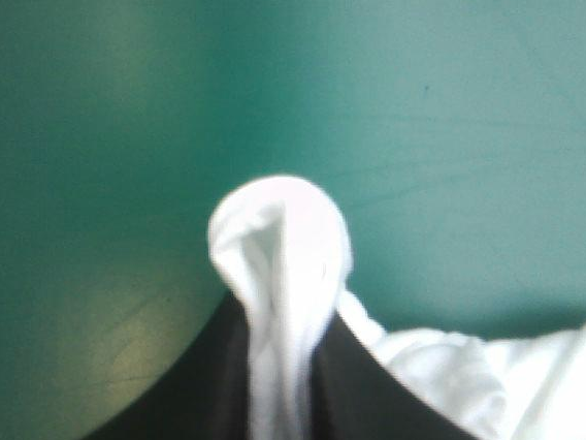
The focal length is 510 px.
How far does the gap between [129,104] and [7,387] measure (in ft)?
0.343

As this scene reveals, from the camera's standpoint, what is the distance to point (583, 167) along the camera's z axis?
0.160 metres

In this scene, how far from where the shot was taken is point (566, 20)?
0.540 ft

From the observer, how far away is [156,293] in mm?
171

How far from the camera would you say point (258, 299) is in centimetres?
10.4

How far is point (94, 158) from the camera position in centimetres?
17.8

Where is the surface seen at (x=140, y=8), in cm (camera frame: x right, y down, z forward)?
(-5.5, -7.7, 18.1)

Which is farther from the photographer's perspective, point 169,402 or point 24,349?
point 24,349

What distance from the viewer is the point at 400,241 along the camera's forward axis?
164mm

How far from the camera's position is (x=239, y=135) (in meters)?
0.172

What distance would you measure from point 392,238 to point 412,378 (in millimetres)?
43

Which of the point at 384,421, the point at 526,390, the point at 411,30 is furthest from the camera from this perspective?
the point at 411,30

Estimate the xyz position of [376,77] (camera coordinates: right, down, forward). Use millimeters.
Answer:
(28, -47, 169)

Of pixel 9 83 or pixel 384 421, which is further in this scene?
pixel 9 83

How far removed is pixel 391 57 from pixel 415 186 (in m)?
0.044

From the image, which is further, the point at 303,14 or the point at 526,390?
the point at 303,14

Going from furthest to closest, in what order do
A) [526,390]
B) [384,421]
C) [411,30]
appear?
[411,30] → [526,390] → [384,421]

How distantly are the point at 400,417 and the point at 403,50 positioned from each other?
0.131 meters

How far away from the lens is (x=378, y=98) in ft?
0.553

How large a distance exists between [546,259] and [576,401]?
0.041 metres

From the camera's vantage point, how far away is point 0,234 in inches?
7.05

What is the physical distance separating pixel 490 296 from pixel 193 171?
0.103 metres

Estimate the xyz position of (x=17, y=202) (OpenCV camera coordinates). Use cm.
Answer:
(-9.8, -0.6, 18.0)
